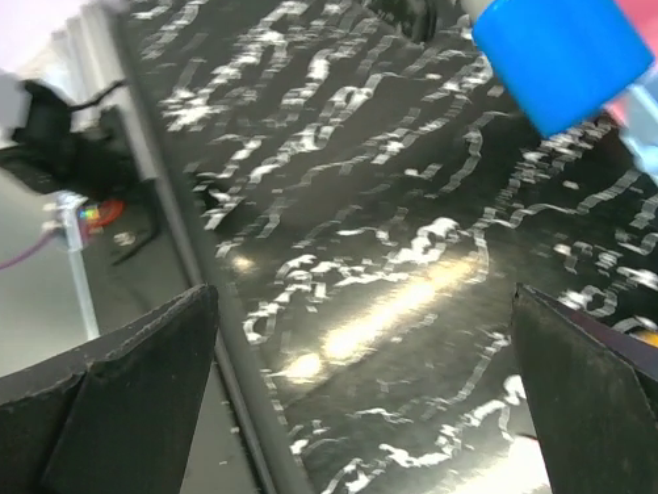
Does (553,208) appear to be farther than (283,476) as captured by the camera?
No

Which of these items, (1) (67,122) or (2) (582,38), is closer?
(2) (582,38)

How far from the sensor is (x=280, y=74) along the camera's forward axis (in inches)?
20.73

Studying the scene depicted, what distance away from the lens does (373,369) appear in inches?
15.74

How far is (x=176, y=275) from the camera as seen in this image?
1.701 ft

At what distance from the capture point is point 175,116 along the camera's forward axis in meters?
0.585

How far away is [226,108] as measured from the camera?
550 millimetres

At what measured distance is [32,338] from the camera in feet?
1.959

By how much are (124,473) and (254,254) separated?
1.273 feet

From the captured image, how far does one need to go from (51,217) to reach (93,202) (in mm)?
92

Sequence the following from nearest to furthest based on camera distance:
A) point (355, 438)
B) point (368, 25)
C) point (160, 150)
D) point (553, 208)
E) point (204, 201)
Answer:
point (553, 208) < point (355, 438) < point (368, 25) < point (204, 201) < point (160, 150)

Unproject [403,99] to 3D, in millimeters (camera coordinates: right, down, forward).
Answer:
(67, -131, 449)

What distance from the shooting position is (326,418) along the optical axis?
40.8 cm

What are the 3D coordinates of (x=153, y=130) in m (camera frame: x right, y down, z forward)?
(-0.200, -0.133, 0.596)

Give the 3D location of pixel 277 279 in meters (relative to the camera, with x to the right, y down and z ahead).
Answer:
(-0.045, 0.028, 0.463)

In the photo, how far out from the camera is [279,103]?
0.516 metres

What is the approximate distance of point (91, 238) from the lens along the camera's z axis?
23.29 inches

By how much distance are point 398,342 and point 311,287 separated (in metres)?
0.092

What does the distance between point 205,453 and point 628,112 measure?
42.2 cm

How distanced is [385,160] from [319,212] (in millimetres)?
74

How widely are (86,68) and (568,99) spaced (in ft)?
2.378

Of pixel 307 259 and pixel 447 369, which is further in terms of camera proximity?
pixel 307 259

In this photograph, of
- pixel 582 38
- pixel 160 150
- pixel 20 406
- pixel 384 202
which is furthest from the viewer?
pixel 160 150
